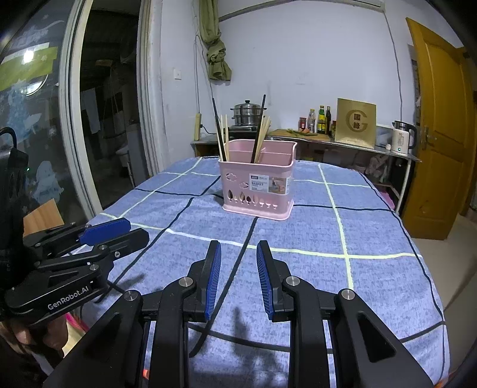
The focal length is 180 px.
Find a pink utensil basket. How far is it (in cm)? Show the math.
Pixel: (269, 177)
Edge pixels: (221, 177), (291, 181)
Span in pixels = sqrt((291 - 221)**2 + (181 - 177)**2) = 70 px
Real span ~ 14.0 cm
Depth = focal length * real span / span in pixels = 180 * 14.0 / 70 = 36.0 cm
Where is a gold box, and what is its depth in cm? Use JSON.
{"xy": [355, 116], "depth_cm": 92.2}
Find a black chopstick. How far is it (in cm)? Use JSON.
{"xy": [257, 135], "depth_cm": 34.1}
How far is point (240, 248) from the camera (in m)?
0.291
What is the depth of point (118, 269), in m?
0.243
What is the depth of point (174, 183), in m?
0.559
